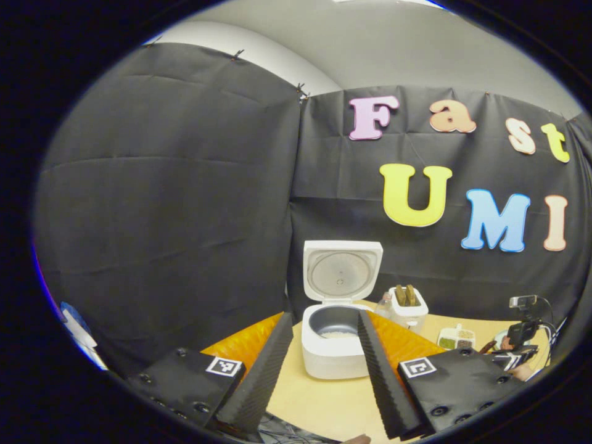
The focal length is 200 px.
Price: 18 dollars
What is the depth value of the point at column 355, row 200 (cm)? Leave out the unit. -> 100.5
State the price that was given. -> 18 dollars
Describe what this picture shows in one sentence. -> A fisheye view shows a two-fingered gripper in front of an open white rice cooker on a light wooden table, with a toaster nearby and colorful letters on a black curtain behind.
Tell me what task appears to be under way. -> The gripper seems to be opening or closing the lid of the rice cooker, or reaching toward it.
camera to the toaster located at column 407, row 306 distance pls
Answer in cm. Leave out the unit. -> 57.0
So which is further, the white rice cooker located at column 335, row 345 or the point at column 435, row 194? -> point at column 435, row 194
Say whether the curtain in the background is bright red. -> No, the curtain is black.
